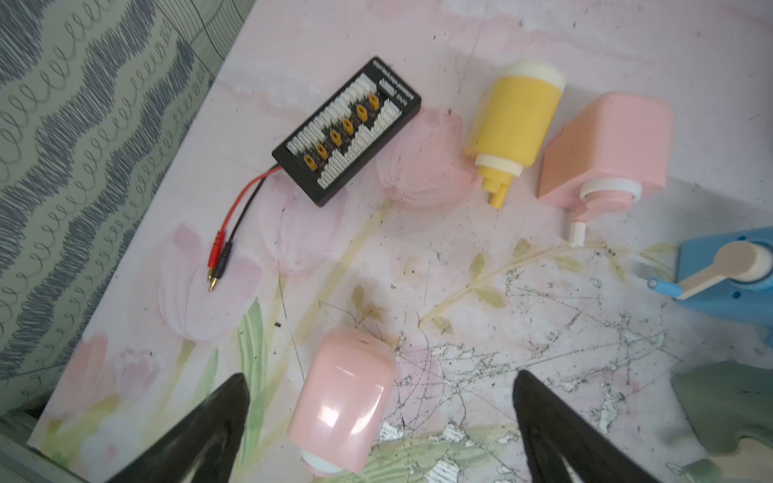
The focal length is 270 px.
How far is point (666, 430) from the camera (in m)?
0.22
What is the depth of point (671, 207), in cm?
25.7
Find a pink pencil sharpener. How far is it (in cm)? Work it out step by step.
Location: (347, 401)
Edge pixels: (302, 388), (380, 418)
Size in pixels = sqrt((380 - 302)**2 + (418 - 388)**2) = 84 px
Physical size ~ 5.1 cm
Distance = focal length * physical size / size in pixels = 270 * 5.1 / 84 = 16.4 cm
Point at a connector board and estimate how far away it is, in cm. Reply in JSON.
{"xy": [347, 130], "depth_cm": 26.2}
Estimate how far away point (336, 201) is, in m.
0.27
